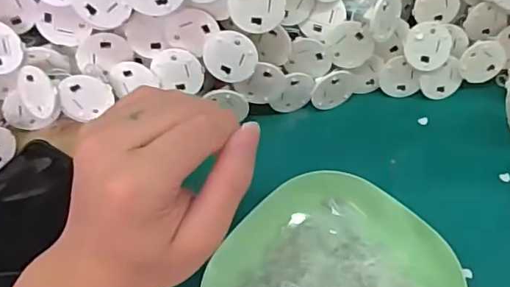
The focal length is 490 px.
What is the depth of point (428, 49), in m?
0.391
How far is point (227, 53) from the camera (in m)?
0.354
